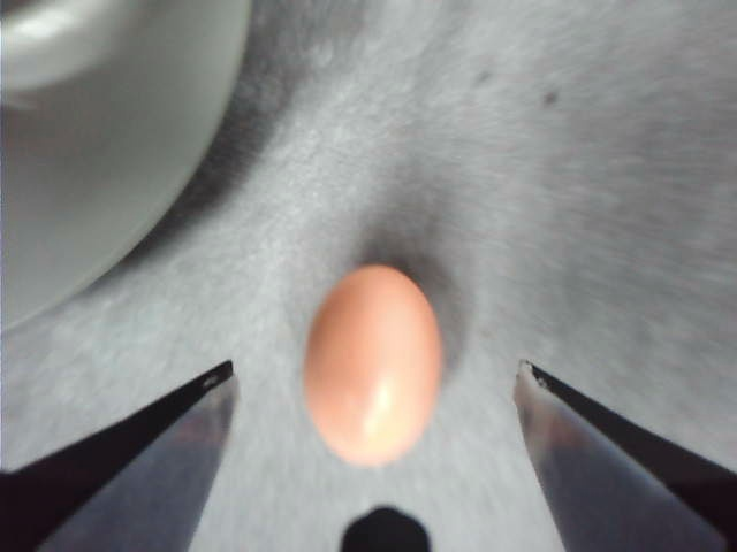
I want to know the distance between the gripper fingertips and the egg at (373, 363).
19 mm.

